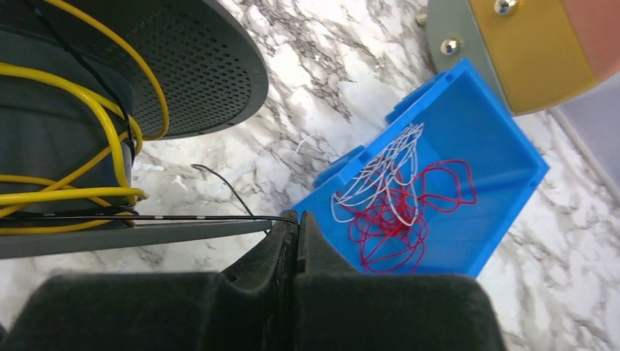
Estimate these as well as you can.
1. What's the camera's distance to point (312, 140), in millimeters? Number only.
375
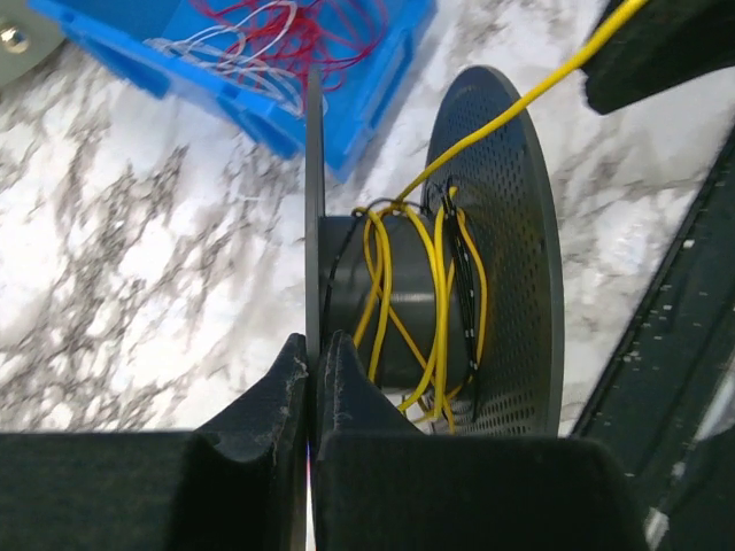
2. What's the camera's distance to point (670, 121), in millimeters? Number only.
374
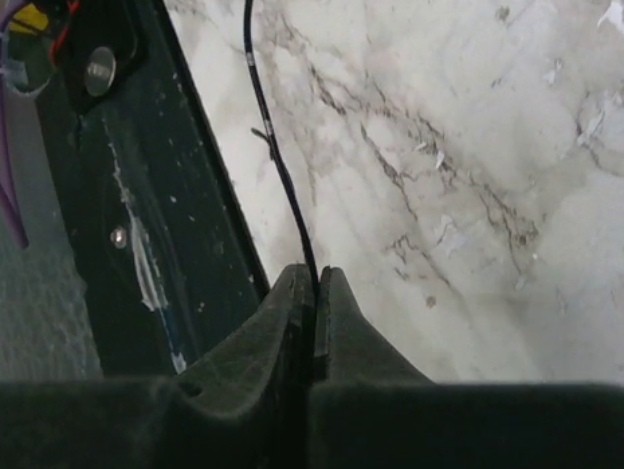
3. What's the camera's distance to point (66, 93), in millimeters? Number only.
376
